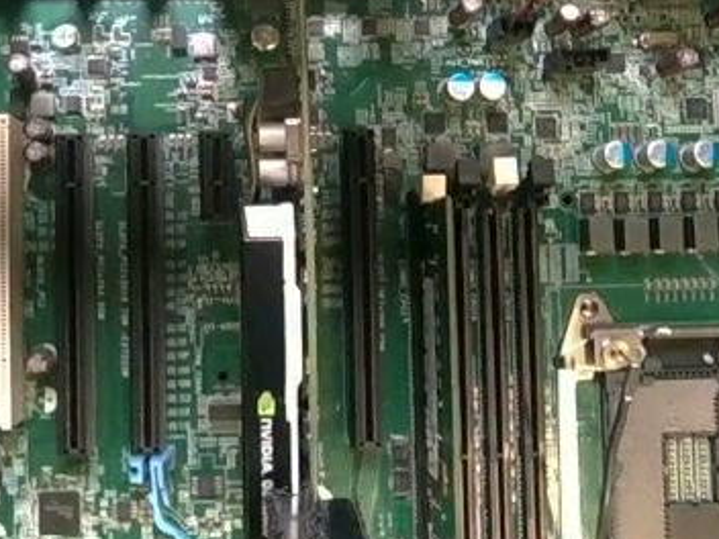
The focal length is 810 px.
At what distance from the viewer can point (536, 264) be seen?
0.792 feet

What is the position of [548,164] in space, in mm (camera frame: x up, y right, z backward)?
(29, 51, -227)

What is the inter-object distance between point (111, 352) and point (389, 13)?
0.423ft

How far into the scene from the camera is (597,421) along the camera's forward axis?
0.809 feet

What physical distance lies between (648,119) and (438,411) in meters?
0.108

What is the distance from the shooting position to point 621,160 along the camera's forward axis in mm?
241

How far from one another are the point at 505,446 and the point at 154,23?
0.160 meters

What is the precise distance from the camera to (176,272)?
0.228 meters

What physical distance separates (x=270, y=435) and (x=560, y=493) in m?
0.111

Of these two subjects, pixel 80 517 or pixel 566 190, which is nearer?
pixel 80 517

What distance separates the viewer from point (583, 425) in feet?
0.807

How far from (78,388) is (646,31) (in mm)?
198

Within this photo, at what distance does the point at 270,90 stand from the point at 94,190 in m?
0.075

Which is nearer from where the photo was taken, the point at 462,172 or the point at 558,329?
the point at 462,172

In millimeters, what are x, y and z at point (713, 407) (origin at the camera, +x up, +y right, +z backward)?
(-40, 102, -252)

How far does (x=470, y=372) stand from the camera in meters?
0.239

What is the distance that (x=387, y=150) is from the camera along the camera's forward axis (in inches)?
9.39

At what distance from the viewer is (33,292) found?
0.221m

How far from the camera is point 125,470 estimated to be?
226 millimetres

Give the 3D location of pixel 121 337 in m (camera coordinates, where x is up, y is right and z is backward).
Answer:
(-0.020, -0.068, -0.226)

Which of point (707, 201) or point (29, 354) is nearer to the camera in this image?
point (29, 354)
